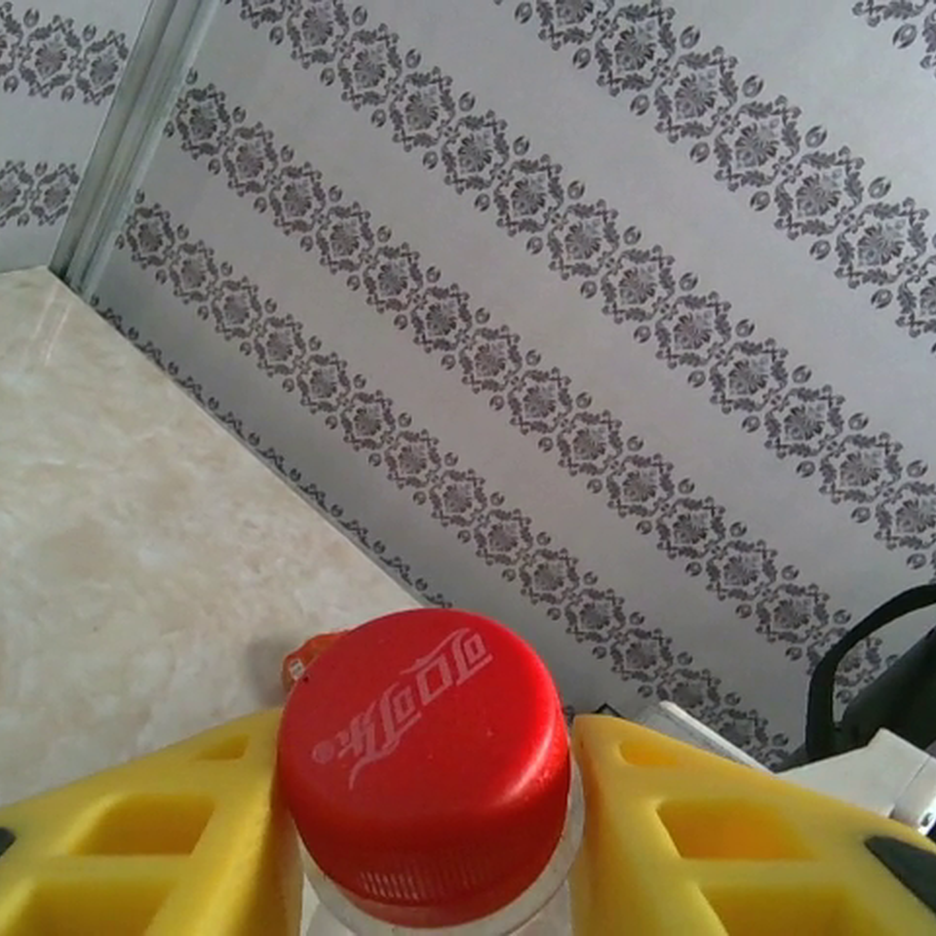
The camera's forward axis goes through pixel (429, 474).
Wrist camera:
> Using a camera-centered coordinate system with x right, y down, z forward, where is the red-capped plastic bottle, in m?
(0.000, 0.029, 0.070)
